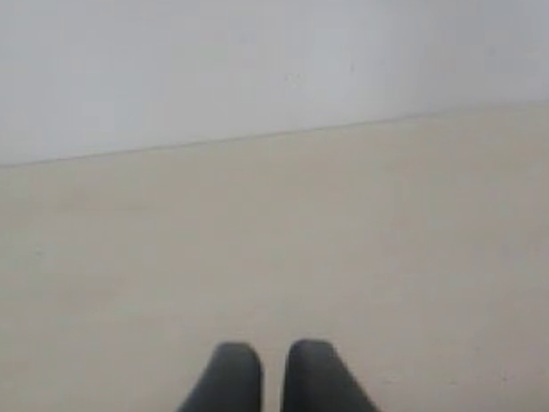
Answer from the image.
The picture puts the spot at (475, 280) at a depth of 46.8 cm.
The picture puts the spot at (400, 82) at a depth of 65.2 cm.
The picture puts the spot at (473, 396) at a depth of 39.0 cm.
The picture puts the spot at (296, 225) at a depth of 53.7 cm.
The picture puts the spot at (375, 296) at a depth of 46.4 cm.
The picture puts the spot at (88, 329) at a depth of 46.3 cm.
